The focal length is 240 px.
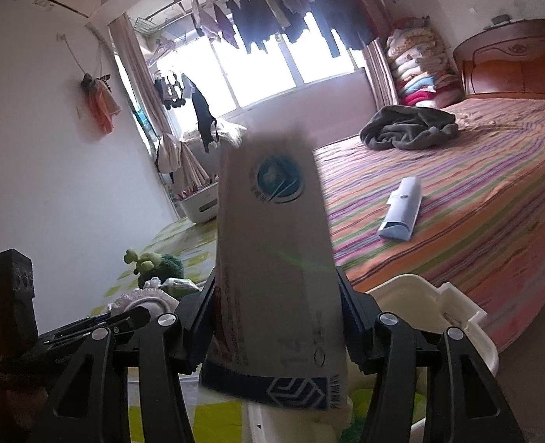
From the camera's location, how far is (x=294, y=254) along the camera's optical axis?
0.297 feet

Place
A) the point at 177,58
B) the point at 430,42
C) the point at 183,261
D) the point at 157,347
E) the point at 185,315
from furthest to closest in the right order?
the point at 177,58, the point at 430,42, the point at 183,261, the point at 185,315, the point at 157,347

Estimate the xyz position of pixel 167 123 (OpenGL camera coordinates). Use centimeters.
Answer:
(-83.8, 77.8, -165.7)

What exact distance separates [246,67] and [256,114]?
60.7 cm

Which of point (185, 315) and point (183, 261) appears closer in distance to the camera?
point (185, 315)

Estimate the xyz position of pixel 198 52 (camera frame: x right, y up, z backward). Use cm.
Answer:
(-89.2, 201.7, -222.8)

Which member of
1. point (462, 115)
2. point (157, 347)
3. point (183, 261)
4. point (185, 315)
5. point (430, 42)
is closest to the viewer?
point (157, 347)

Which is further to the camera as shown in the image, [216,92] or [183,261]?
[216,92]

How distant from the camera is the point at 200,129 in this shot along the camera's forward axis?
1869 millimetres

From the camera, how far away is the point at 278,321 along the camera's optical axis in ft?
0.282

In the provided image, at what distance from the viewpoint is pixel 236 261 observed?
9.2 cm

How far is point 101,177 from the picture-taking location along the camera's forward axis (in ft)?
3.297

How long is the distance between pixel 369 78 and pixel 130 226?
2.817m

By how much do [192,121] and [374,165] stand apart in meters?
2.091

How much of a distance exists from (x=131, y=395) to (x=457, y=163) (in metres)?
0.765

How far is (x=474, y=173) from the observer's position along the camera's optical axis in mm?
361

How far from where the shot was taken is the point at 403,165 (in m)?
0.579

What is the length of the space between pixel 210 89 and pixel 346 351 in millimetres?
2930

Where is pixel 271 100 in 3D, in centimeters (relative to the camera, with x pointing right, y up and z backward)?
(-1.6, 138.5, -249.6)

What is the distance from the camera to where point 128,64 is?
1365 mm

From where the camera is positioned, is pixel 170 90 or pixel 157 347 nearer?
pixel 157 347

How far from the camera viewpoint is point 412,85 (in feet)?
6.149

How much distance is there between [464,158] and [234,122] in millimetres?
2483
